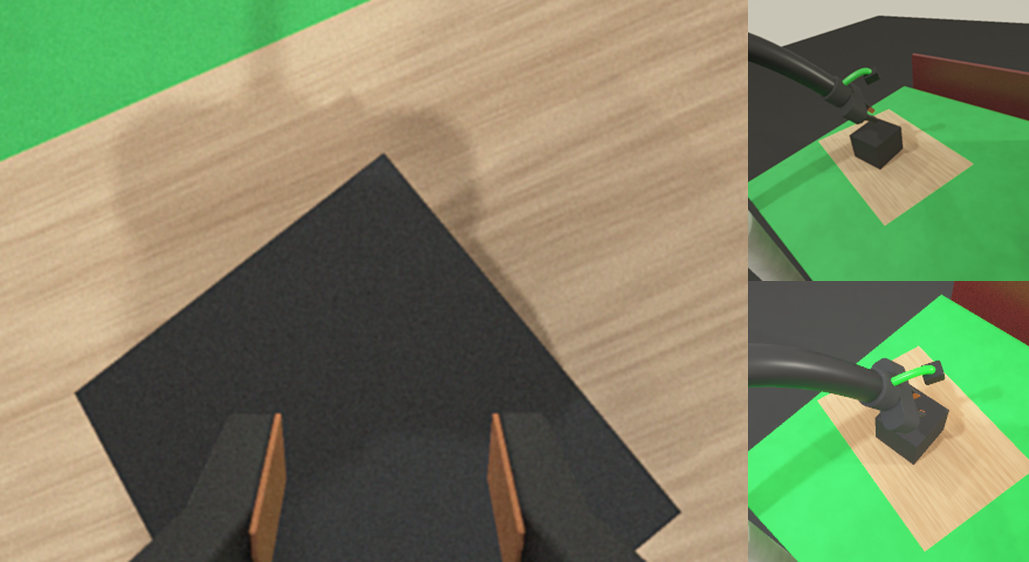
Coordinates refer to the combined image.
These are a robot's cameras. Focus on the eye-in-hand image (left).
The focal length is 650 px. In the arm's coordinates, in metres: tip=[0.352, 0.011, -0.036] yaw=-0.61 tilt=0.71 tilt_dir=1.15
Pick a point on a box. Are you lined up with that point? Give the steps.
Box: at (362, 404)
Spot straight below the gripper: (426, 426)
Gap right in the picture ~ -0.017 m
Gap up in the picture ~ 0.005 m
Picture right, in the arm's axes = (cos(yaw), sin(yaw)) = (cos(-0.61), sin(-0.61)) = (0.820, -0.573)
Picture up, in the arm's axes = (-sin(yaw), cos(yaw)) = (0.573, 0.820)
Move = gap right * picture right + gap up * picture up = -0.017 * (0.820, -0.573) + 0.005 * (0.573, 0.820) = (-0.011, 0.014) m
New position = tip + move = (0.352, 0.011) + (-0.011, 0.014) = (0.341, 0.025) m
Distance to move = sqrt((-0.011)**2 + 0.014**2) = 0.018 m
Lined up (within 0.02 m)? 0.018 < 0.02, so yes
